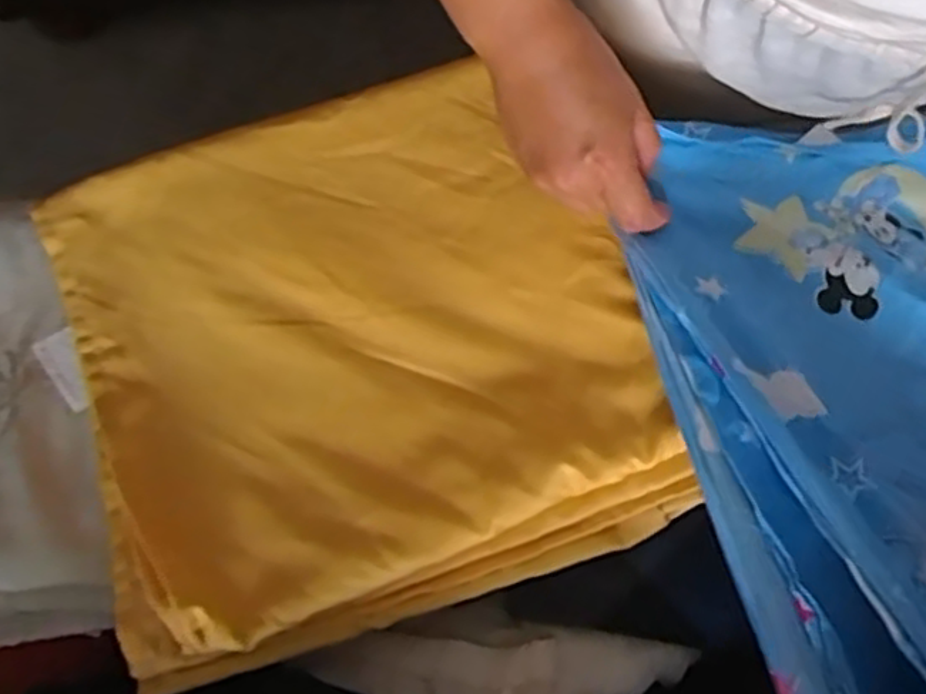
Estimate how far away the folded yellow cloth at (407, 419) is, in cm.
47.9
